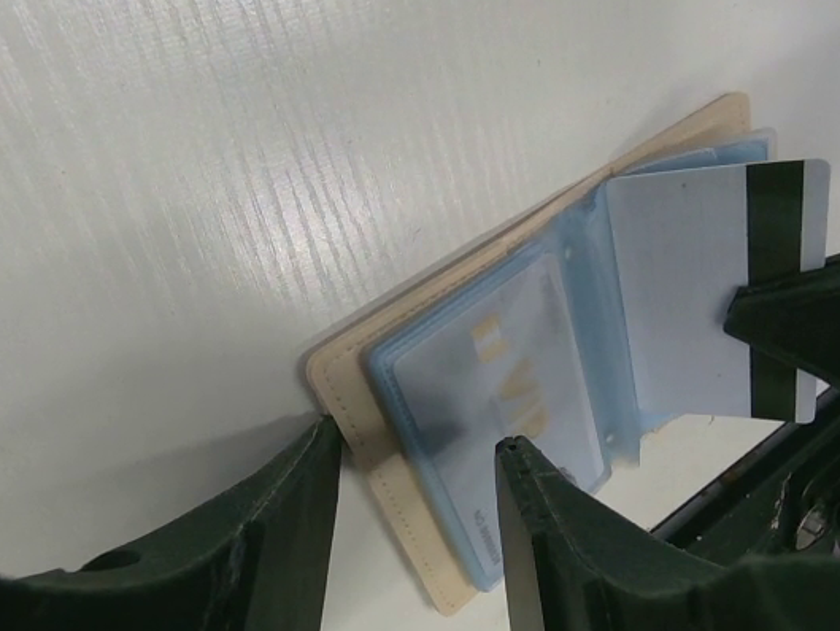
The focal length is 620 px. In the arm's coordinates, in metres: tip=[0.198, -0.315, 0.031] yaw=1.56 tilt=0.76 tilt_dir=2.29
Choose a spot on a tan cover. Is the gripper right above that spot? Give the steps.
Tan cover: at (337, 372)
Spot straight below the gripper: (401, 432)
Gap right in the picture ≈ -0.014 m
Gap up in the picture ≈ 0.019 m
Picture right, in the arm's axes = (cos(yaw), sin(yaw)) = (cos(1.56), sin(1.56)) = (0.011, 1.000)
Picture up, in the arm's axes = (-sin(yaw), cos(yaw)) = (-1.000, 0.011)
Move = gap right × picture right + gap up × picture up = -0.014 × (0.011, 1.000) + 0.019 × (-1.000, 0.011) = (-0.019, -0.014) m
Target = tip + move = (0.198, -0.315) + (-0.019, -0.014) = (0.179, -0.329) m
Distance to move = √((-0.019)² + (-0.014)²) = 0.024 m
Lined up (within 0.02 m)? 0.024 ≥ 0.02, so no
